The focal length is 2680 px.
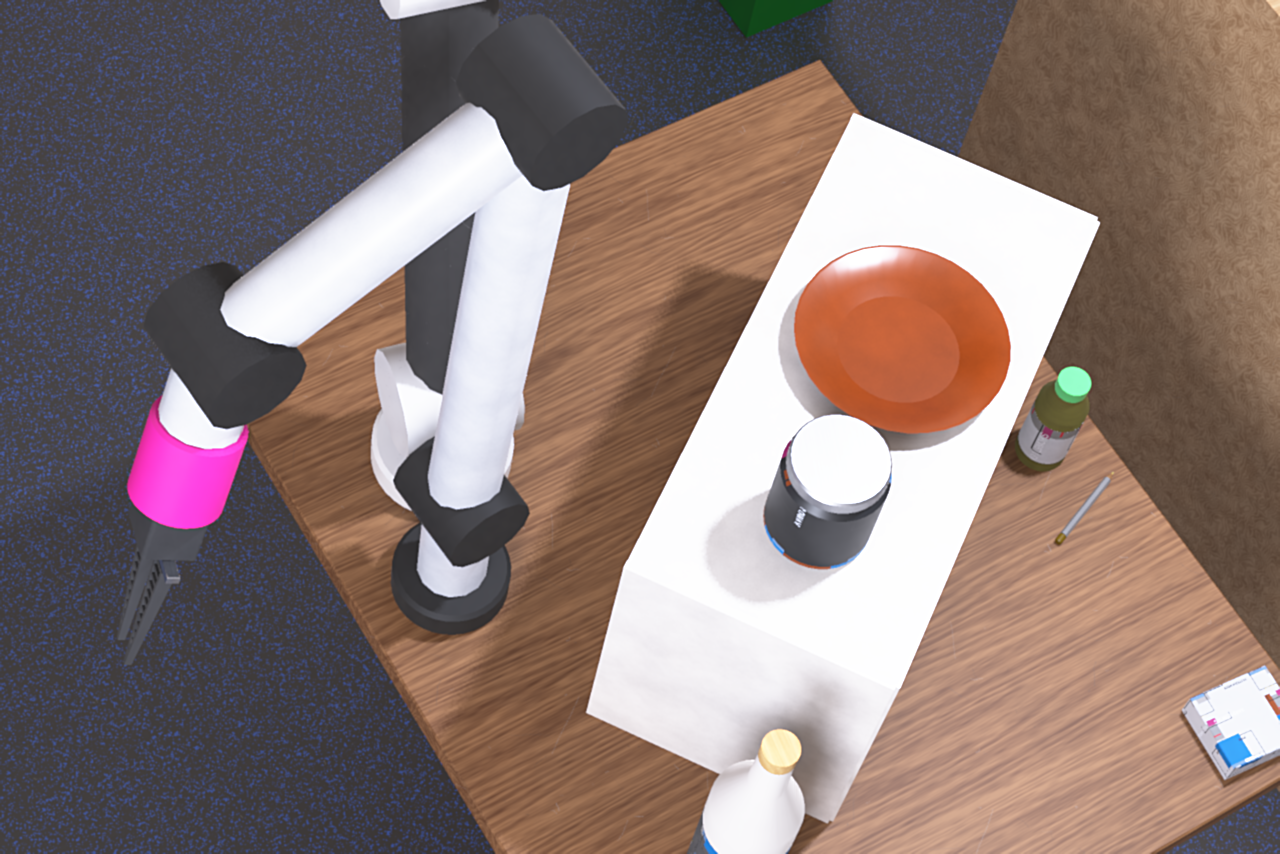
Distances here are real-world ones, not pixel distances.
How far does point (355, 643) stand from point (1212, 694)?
41.88 inches

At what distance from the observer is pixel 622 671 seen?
2238mm

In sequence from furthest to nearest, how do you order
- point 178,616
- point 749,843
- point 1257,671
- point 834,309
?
point 178,616
point 1257,671
point 834,309
point 749,843

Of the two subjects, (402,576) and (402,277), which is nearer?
(402,576)

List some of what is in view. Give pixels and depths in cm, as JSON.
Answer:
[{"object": "pencil", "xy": [1083, 509], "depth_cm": 248.8}]

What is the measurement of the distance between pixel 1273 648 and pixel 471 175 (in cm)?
150.6

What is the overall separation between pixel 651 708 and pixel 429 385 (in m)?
0.333

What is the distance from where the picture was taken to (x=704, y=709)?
2.231 m

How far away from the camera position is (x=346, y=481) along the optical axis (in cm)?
241.6

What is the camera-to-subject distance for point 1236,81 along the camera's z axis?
8.551 feet

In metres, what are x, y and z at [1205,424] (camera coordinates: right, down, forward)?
(0.614, -0.003, 2.909)

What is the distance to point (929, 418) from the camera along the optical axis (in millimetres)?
2174

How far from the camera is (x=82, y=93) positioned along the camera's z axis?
337.5 cm

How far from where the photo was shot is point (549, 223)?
186.3cm

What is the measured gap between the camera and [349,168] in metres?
3.368

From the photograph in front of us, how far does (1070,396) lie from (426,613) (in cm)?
60.9

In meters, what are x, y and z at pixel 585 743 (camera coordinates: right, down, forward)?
(-0.047, 0.274, 2.318)

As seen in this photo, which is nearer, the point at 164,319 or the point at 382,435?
the point at 164,319
